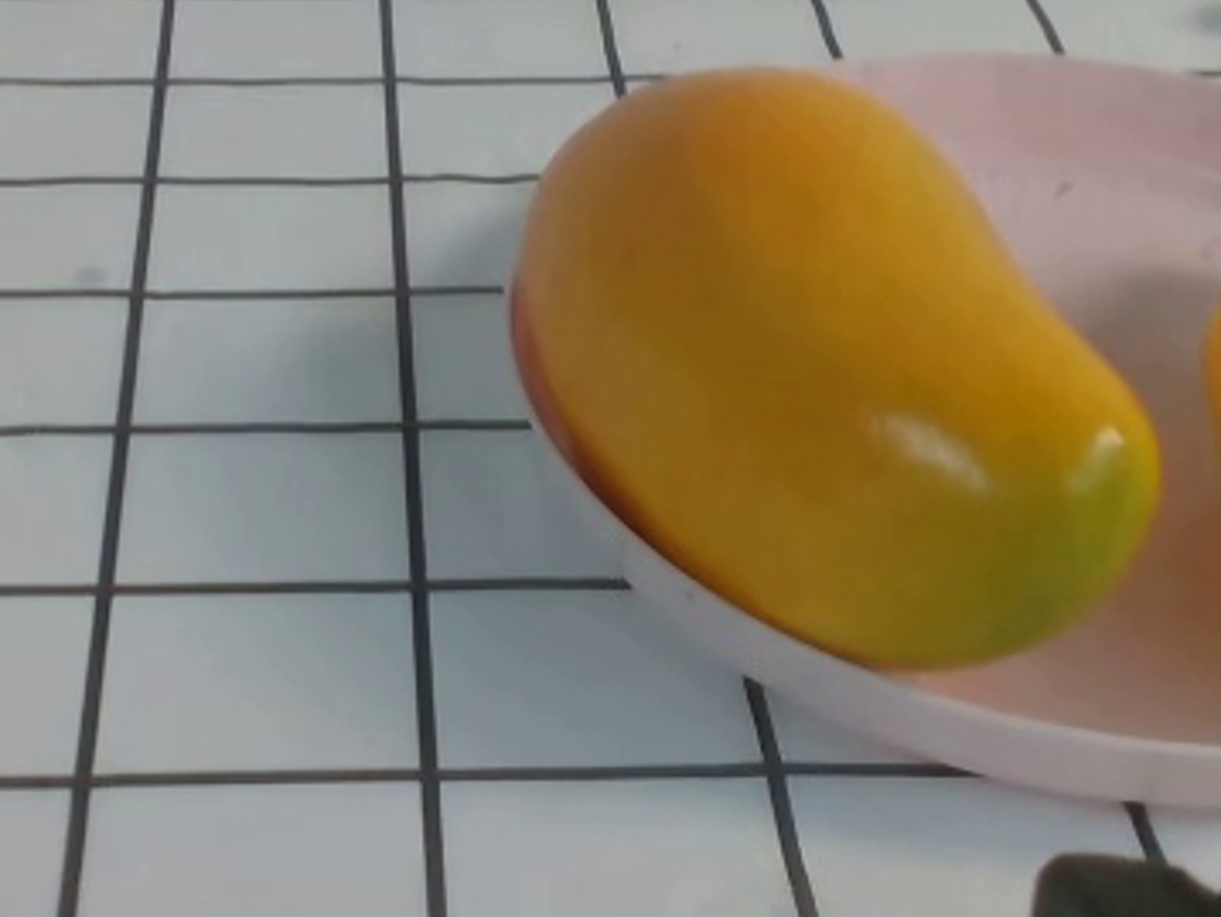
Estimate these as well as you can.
1. Which way in the image, up or down, should the robot move the fruit at (789, 342) to put it at the pink plate at (1212, 683)?
(1) down
(2) up
(1)
2. I need to know whether the fruit at (789, 342) is narrow enough for fingers that open to 0.03 m. Is it?
(1) No
(2) Yes
(1)
3. which direction does the pink plate at (1212, 683) need to be dragged to reach the fruit at (789, 342), right or left?
(1) left
(2) right
(1)
